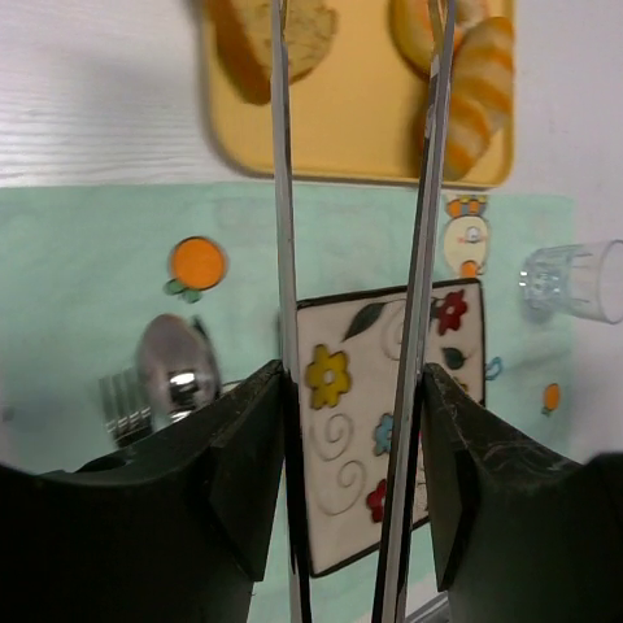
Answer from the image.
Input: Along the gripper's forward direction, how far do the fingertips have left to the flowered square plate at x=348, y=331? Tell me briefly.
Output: 6.0 in forward.
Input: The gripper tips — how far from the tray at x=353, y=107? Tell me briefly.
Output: I estimate 11.5 in.
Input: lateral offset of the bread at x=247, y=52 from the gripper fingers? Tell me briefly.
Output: For the bread at x=247, y=52: 2.7 in left.
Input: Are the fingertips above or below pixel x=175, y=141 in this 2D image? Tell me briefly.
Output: The fingertips appear below pixel x=175, y=141 in the 2D image.
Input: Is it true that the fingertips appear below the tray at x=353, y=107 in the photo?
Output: Yes.
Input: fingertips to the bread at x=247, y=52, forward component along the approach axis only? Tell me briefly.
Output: The bread at x=247, y=52: 8.8 in.
